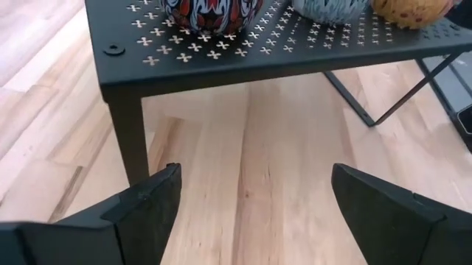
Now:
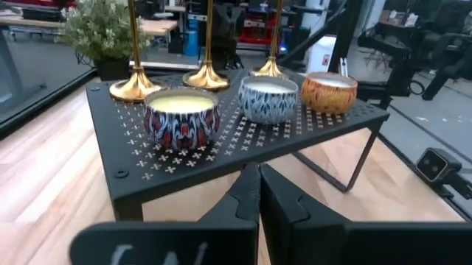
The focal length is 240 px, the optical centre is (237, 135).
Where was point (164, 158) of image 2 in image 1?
[177, 40]
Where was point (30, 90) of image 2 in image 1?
out of view
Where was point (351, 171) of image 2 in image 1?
[385, 105]
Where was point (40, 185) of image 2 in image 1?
[30, 51]
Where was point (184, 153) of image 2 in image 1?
[206, 38]
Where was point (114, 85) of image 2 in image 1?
out of view
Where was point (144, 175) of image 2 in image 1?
[147, 59]
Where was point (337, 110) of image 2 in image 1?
[416, 23]
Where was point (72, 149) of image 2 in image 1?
[66, 14]
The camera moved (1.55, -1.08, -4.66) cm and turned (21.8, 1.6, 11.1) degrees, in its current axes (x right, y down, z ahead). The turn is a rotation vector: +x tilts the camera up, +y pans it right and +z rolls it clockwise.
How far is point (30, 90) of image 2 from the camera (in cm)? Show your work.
In image 1: out of view, so can't triangulate
Depth ≈ 254.0 cm
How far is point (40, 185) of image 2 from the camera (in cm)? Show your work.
In image 1: (30, 51)
Lens distortion: small
With the camera's turn undone = (30, 51) rotated by (-21.8, -1.6, -11.1) degrees = (20, 185)
Parallax in x = 20 − 40 = -20 px
Pixels from centre = 20 − 237 = -217 px
Depth = (focal length × move right − pixels from centre × move ahead) ÷ parallax = (240 × 1.55 − (-217) × (-4.66)) ÷ (-20) = (372 − 1011.22) ÷ (-20) = -639.22 ÷ (-20) = 32.0 cm
